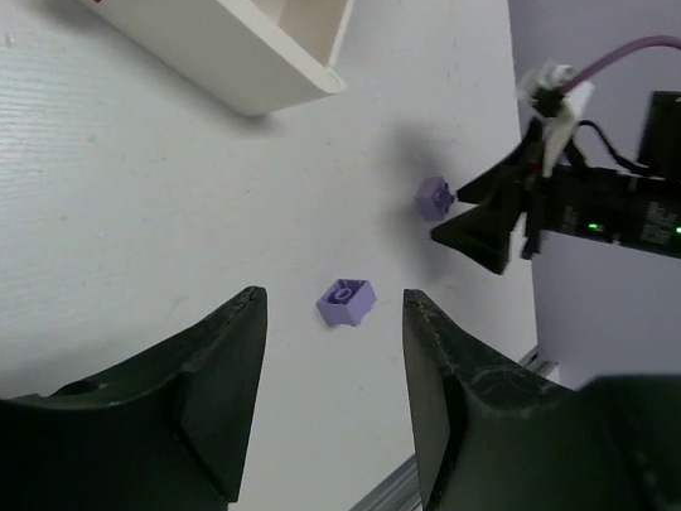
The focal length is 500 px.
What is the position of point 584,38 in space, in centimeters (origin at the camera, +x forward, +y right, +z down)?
(64.9, 33.0, -29.3)

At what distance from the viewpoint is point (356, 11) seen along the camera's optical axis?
41.6 centimetres

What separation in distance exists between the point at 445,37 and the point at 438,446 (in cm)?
52.6

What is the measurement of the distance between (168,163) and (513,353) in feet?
1.738

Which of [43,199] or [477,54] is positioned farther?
[477,54]

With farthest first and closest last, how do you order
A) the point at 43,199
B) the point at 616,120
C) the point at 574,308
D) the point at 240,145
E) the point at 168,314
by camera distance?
1. the point at 574,308
2. the point at 616,120
3. the point at 240,145
4. the point at 168,314
5. the point at 43,199

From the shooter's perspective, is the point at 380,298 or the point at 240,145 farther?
the point at 380,298

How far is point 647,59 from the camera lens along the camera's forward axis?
1.994ft

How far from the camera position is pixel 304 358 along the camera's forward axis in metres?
0.372

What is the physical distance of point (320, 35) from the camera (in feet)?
0.981

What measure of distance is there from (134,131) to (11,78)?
0.060 metres

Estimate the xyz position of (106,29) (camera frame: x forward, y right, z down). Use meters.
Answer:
(0.262, -0.125, -0.121)

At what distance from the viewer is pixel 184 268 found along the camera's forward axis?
11.75 inches

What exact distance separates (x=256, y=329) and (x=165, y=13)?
0.188 m

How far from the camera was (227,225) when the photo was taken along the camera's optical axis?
0.321 metres

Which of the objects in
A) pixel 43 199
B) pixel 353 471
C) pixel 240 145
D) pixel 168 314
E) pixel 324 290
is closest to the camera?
pixel 43 199

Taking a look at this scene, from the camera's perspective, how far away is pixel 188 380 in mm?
82

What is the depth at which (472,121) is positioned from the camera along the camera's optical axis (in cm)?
57.2

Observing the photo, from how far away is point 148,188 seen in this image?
281 mm

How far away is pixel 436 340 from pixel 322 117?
0.313m

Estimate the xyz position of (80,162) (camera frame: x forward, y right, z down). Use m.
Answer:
(0.253, -0.133, -0.048)

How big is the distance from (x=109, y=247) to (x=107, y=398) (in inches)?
8.56
